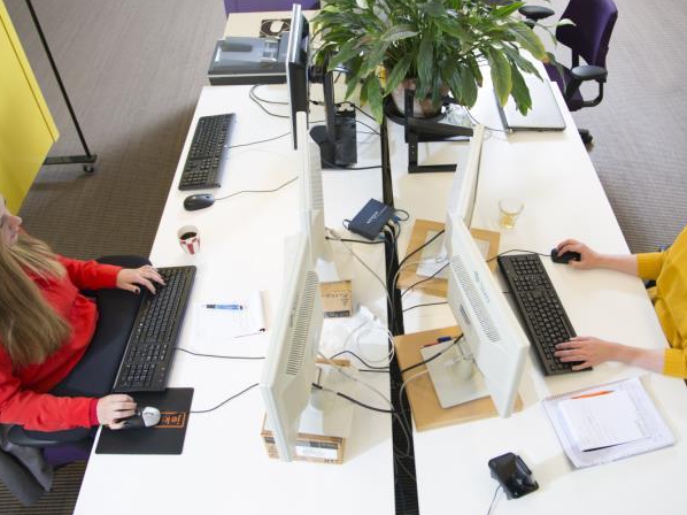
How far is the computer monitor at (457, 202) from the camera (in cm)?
149.5
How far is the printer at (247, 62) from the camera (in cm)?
267.8
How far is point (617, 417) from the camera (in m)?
1.511
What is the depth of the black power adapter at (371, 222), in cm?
202.0
